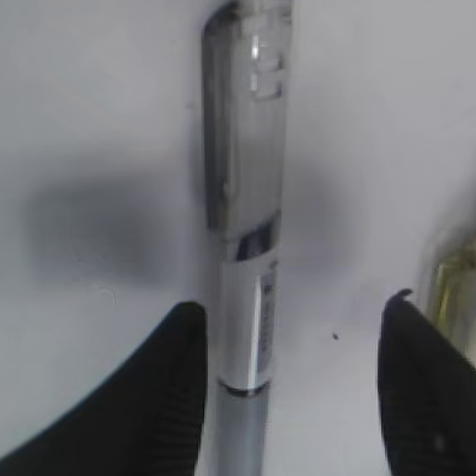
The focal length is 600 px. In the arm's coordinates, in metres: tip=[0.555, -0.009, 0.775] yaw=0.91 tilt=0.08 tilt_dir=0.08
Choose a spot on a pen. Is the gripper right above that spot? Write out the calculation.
Pen: pixel (247, 35)
Where the gripper would land: (289, 306)
Offset right in the picture ≈ -0.009 m
Offset up in the picture ≈ 0.060 m
Picture right, in the arm's axes = (cos(yaw), sin(yaw)) = (cos(0.91), sin(0.91)) = (0.614, 0.790)
Picture up, in the arm's axes = (-sin(yaw), cos(yaw)) = (-0.790, 0.614)
Move = offset right · picture right + offset up · picture up = -0.009 · (0.614, 0.790) + 0.060 · (-0.790, 0.614) = (-0.053, 0.030) m
Target = tip + move = (0.555, -0.009) + (-0.053, 0.030) = (0.502, 0.021) m
Length of the move = √((-0.053)² + 0.030²) = 0.061 m
Lined up (within 0.02 m)? 0.061 ≥ 0.02, so no
